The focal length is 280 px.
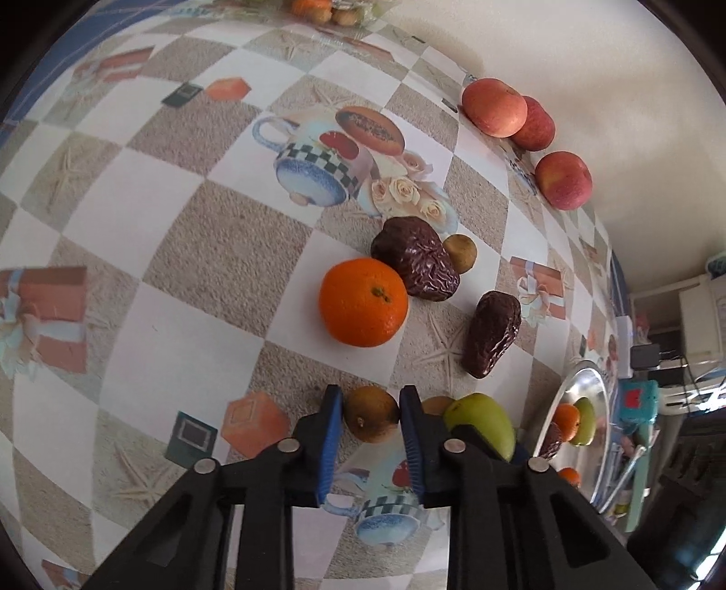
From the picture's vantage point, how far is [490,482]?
0.197 ft

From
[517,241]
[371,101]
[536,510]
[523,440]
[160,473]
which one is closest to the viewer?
[536,510]

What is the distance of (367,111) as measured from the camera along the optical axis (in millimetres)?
160

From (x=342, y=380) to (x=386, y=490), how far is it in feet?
0.219

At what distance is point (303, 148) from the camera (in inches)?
5.36

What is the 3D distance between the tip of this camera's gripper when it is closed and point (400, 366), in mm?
26

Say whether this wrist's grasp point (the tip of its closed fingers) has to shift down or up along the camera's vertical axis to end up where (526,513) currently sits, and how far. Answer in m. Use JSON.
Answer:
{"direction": "down", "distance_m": 0.018}

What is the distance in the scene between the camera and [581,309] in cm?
25.8

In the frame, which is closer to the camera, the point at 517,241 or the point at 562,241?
the point at 517,241

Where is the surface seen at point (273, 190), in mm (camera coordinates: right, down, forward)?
(-49, -67, 128)

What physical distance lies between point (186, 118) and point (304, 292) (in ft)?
0.437

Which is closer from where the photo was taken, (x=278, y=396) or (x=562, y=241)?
(x=278, y=396)

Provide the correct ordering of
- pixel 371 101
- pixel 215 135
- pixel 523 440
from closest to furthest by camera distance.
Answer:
pixel 215 135
pixel 371 101
pixel 523 440

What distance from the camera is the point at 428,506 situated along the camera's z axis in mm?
66

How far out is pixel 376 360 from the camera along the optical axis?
140mm

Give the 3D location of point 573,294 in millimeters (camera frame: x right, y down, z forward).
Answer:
(230, -28, 249)

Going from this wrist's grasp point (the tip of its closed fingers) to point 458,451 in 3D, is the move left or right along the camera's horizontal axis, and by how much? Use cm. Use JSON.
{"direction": "right", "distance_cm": 2.8}

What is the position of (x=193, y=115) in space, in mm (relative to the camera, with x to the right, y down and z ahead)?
(-104, -122, 107)

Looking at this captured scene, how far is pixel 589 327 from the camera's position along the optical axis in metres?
0.269

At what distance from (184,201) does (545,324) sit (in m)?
0.283

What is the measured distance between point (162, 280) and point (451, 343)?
0.526 feet

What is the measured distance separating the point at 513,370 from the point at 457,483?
0.152 meters

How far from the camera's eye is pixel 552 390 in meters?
0.218

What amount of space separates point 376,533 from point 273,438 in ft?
0.272

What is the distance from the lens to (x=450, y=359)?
0.534 feet

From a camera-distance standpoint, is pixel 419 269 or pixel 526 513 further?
pixel 419 269

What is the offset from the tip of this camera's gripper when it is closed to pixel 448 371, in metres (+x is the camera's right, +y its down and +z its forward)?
(0.048, -0.004, 0.030)
